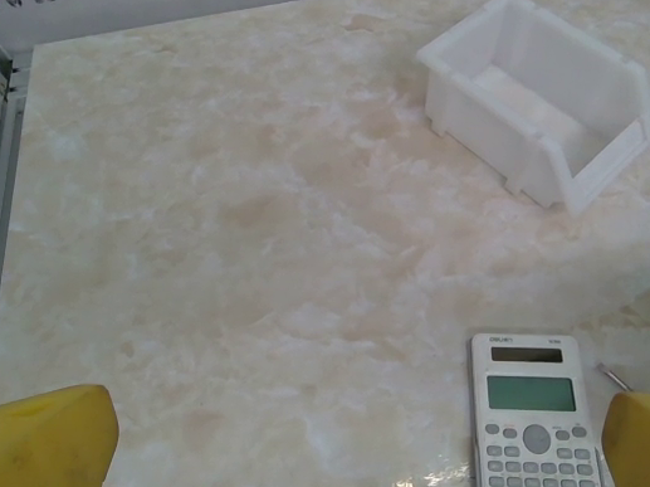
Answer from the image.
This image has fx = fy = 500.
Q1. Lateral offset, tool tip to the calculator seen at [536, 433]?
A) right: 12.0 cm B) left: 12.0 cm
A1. A)

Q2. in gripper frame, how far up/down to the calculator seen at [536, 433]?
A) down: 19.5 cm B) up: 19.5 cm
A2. A)

